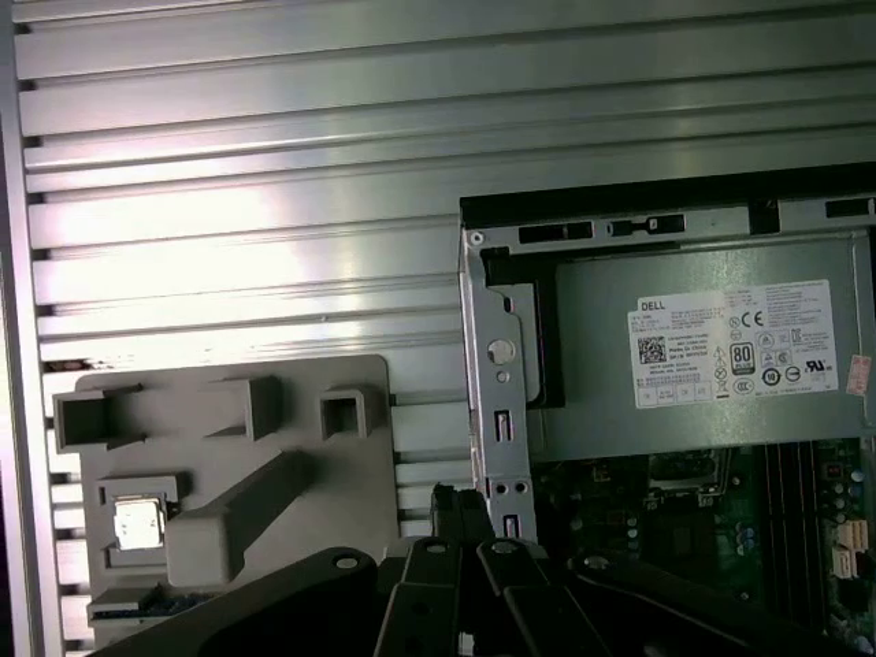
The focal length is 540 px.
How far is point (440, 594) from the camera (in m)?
0.093
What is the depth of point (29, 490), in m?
0.383
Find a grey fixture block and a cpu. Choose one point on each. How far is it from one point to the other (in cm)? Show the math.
Grey fixture block: at (356, 479), depth ≈ 36.7 cm
Cpu: at (137, 523), depth ≈ 35.9 cm
Offset across the image ≈ 14.8 cm
Depth offset = 36.7 - 35.9 = 0.8 cm
Straight-line distance = √(offset across the image² + depth offset²) = √(14.8² + 0.8²) = 14.8 cm
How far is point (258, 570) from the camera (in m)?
0.371
